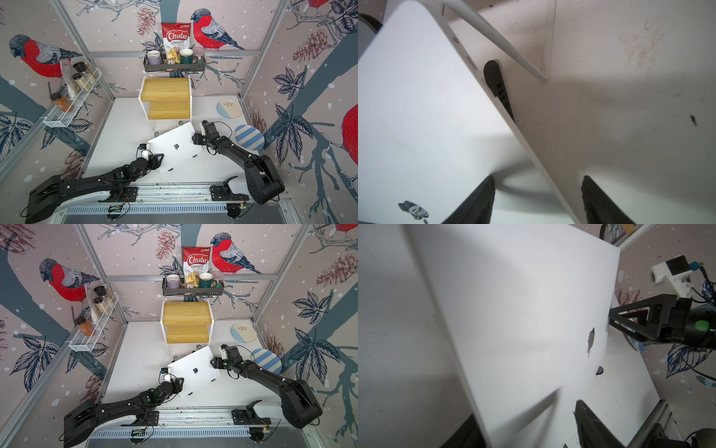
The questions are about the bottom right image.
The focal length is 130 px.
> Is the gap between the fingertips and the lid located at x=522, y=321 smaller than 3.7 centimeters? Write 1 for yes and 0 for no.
0
